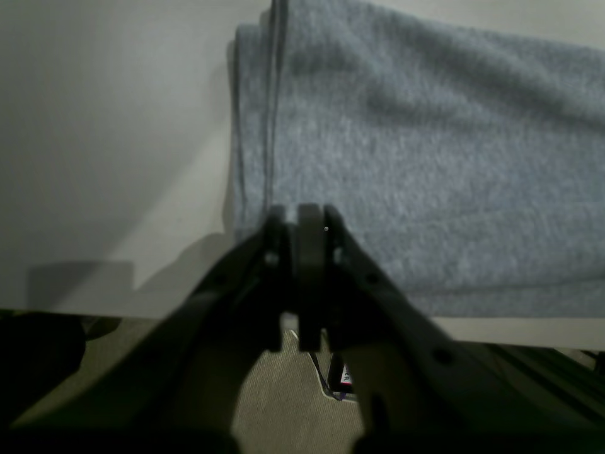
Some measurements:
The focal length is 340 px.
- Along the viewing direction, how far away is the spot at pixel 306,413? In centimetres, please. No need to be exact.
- approximately 100 centimetres
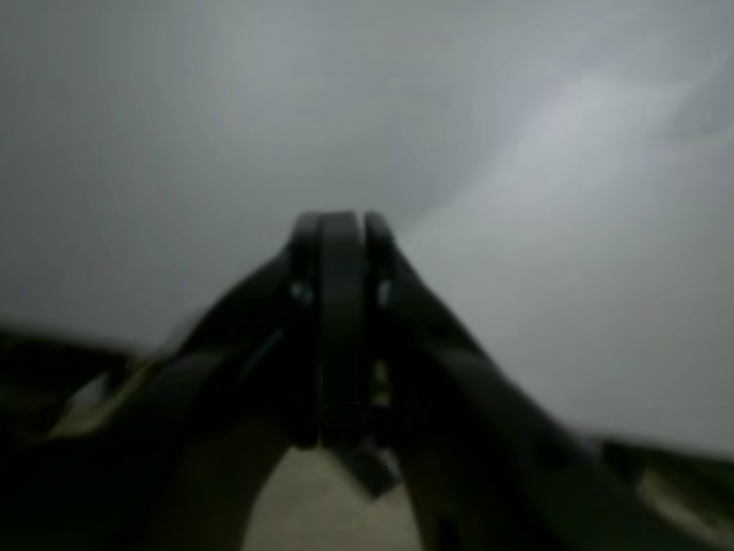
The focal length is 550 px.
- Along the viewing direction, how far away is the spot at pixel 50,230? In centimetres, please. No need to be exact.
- approximately 22 centimetres
